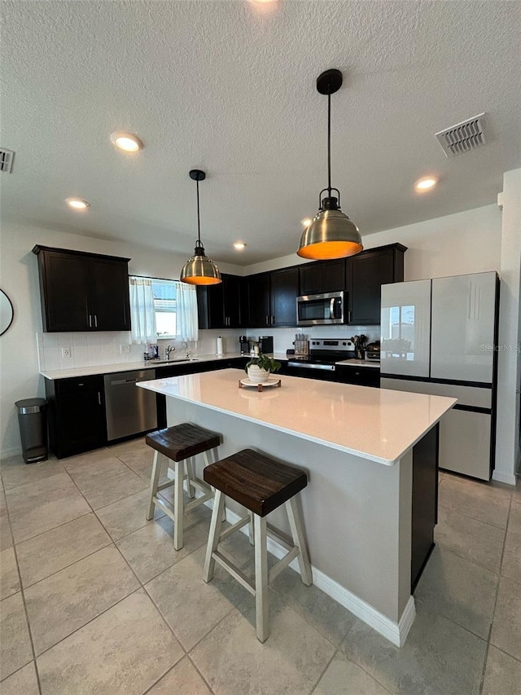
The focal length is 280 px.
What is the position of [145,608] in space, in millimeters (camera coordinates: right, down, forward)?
(-593, 1340, 1465)

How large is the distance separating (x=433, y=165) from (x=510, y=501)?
2.68m

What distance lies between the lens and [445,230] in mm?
3201

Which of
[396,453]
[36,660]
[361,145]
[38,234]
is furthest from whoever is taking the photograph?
[38,234]

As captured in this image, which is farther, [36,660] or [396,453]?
[36,660]

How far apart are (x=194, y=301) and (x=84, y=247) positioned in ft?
5.51

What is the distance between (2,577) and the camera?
5.44 ft

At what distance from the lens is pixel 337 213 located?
143 centimetres

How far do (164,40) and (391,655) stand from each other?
2.78 m

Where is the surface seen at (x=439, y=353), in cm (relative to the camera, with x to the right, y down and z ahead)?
(170, 5, 271)

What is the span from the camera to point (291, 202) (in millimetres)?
2764

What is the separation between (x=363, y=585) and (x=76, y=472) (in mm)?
2775

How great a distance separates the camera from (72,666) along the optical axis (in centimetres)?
121

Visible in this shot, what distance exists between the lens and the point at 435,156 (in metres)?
2.00

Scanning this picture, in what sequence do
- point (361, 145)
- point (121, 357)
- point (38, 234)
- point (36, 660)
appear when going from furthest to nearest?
point (121, 357)
point (38, 234)
point (361, 145)
point (36, 660)

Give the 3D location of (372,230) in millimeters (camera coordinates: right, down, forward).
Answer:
(1420, -1488, 3613)

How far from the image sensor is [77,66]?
129cm

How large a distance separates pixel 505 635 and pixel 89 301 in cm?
432

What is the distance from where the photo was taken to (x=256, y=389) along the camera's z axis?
2.12m

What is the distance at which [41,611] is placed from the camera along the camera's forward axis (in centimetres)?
146

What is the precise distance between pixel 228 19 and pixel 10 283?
344cm

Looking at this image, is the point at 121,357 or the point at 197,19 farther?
the point at 121,357

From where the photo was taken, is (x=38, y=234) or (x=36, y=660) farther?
(x=38, y=234)
